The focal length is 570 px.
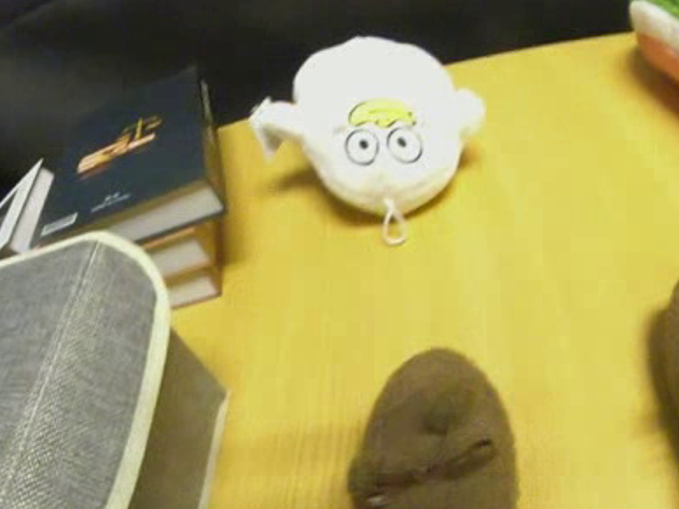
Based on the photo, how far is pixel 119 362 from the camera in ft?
0.823

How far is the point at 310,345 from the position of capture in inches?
17.28

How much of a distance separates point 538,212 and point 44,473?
0.422 meters

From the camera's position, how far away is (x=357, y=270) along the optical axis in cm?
48.5

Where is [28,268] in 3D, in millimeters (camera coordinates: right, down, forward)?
(-170, 7, 283)

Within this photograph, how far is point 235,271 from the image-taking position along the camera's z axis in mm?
537

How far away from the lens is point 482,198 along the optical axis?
0.501m

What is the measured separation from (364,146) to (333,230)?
0.102 metres

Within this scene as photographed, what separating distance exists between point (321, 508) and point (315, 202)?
0.341m

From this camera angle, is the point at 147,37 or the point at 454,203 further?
the point at 147,37

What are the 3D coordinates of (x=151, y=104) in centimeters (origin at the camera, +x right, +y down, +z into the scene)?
(-19.9, -19.9, 60.8)

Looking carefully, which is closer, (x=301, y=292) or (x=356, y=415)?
(x=356, y=415)

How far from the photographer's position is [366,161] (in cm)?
46.9

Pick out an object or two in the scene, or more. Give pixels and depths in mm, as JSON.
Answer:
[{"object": "desk", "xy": [522, 277], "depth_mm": 425}]

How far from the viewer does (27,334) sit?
0.239 metres

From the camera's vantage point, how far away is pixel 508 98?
23.69 inches

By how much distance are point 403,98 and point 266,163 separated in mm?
239
